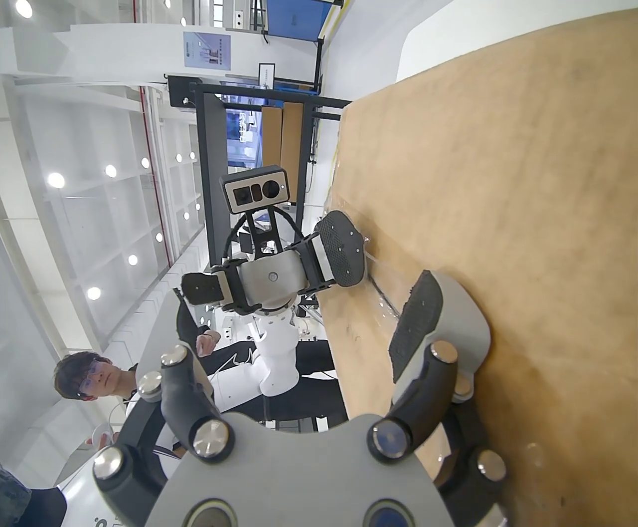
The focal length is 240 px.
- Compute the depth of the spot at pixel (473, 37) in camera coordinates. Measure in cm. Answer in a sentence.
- The z-distance from the camera to the spot at pixel (473, 37) is 26.8 centimetres.
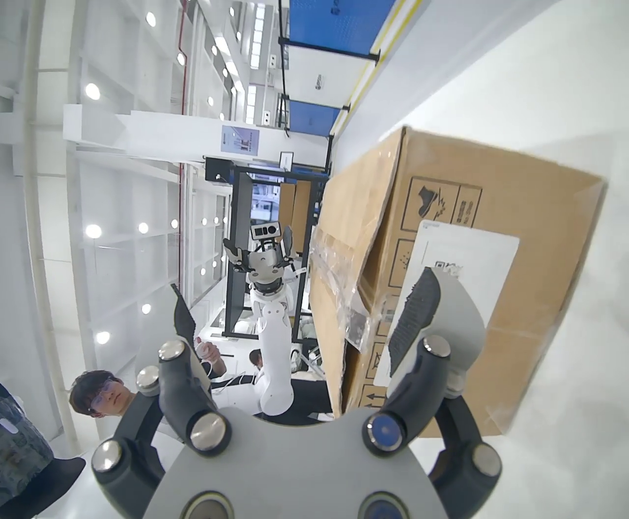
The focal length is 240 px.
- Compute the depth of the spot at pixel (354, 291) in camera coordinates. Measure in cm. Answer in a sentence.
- The z-distance from the camera to the spot at pixel (354, 291) is 18.4 centimetres.
